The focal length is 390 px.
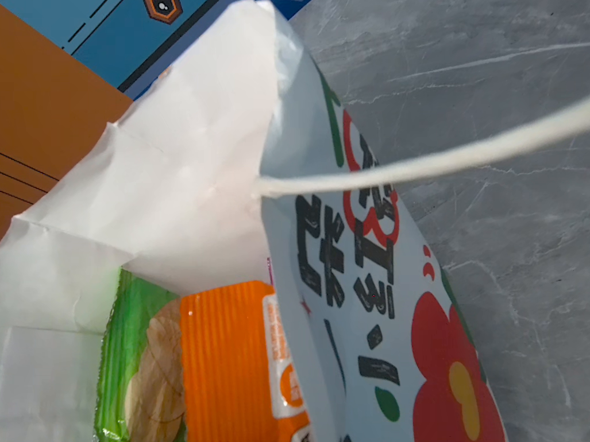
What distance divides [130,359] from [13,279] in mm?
53

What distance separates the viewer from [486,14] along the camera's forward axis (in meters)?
0.389

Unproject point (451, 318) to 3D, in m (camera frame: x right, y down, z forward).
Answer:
(0.069, 0.041, 0.162)

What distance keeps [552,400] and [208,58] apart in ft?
0.947

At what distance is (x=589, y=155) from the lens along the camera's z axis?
28.8 centimetres

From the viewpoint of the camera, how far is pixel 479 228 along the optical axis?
1.038 feet

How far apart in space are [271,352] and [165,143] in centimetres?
8.5

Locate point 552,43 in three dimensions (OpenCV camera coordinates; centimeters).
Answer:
(23.0, -14.7, 33.9)

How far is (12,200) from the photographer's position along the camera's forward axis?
71.5cm

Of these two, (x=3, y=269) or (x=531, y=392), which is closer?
(x=3, y=269)

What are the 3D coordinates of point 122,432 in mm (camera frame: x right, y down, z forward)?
(-66, 77, 149)

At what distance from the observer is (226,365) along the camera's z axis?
0.316ft

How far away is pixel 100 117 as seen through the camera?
638 mm

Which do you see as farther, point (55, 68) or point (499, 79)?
point (55, 68)

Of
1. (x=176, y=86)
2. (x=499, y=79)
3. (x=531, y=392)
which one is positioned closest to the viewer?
(x=176, y=86)

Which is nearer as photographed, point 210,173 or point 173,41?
point 210,173

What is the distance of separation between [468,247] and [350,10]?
1.097 feet

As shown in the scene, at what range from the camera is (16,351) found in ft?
0.528

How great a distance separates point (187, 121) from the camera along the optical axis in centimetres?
14.1

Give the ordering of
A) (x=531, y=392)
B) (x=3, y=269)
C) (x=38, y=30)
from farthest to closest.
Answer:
(x=38, y=30)
(x=531, y=392)
(x=3, y=269)

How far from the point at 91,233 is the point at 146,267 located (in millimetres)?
25

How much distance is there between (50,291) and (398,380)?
0.471 ft

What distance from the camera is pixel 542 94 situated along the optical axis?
0.327 meters
